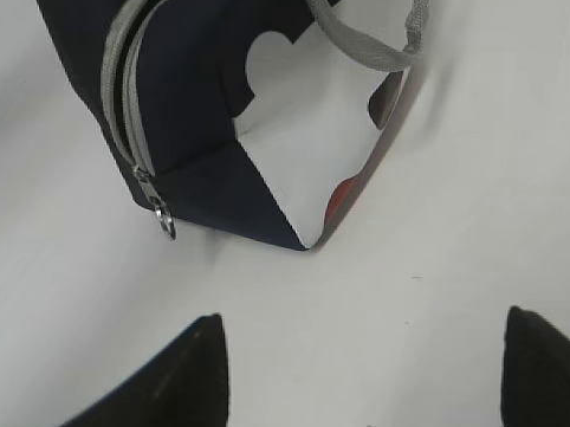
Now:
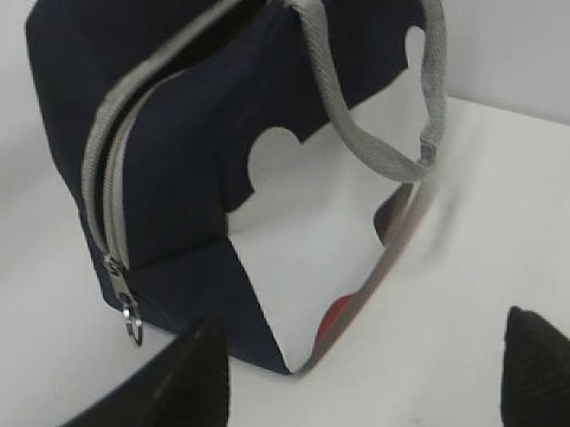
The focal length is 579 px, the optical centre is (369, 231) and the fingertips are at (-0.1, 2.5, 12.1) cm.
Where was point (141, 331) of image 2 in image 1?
[173, 227]
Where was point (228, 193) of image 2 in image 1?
[232, 99]
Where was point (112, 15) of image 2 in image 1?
out of view
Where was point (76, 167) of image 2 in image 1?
[95, 92]
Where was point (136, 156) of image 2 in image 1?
[147, 77]
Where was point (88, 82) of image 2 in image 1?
[92, 11]
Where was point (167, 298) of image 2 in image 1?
[191, 197]
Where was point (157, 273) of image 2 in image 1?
[180, 176]
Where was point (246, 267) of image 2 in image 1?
[256, 164]
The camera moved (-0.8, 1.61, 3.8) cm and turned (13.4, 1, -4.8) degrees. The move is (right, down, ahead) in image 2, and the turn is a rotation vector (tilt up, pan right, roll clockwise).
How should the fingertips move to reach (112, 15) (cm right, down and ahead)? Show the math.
Same point in image 1: out of view, so can't triangulate
Depth ~ 26.6 cm
Right of the camera ~ -11.7 cm
Down from the camera ~ -9.8 cm
Offset = (right, down, depth) - fingertips = (-11.7, -9.8, 26.6) - (-0.1, 2.5, 12.1) = (-11.6, -12.3, 14.5) cm
Between the fingers? no
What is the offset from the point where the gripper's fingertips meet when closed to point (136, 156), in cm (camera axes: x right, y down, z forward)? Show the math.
Same point in image 1: (147, 77)
Lens distortion: small
Corrected for the turn = (147, 77) rotated by (-13.4, -1, 4.8) degrees = (151, 198)
Shift in y = 198 - 156 = 42 px
Pixels from centre = 198 - 231 = -33 px
Depth = (focal length * move down - pixels from centre * move ahead) / shift = (579 * 1.61 - (-33) * 3.8) / 42 = (932.19 - (-125.4)) / 42 = 1057.59 / 42 = 25.2 cm
Right of the camera = (x - centre x) * depth / focal length = (136 - 369) * 25.2 / 579 = -10.1 cm
Down from the camera = (y - centre y) * depth / focal length = (156 - 231) * 25.2 / 579 = -3.3 cm
Offset = (right, down, depth) - fingertips = (-10.1, -3.3, 25.2) - (-0.1, 2.5, 12.1) = (-10.0, -5.8, 13.1) cm
Between the fingers? no
